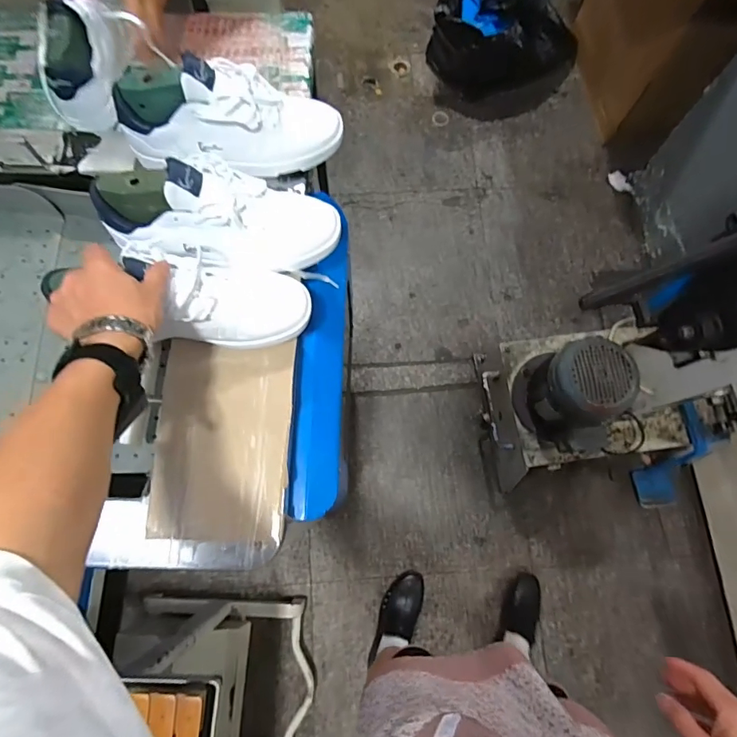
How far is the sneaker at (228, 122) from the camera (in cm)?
62.1
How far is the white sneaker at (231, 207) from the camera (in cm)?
57.0
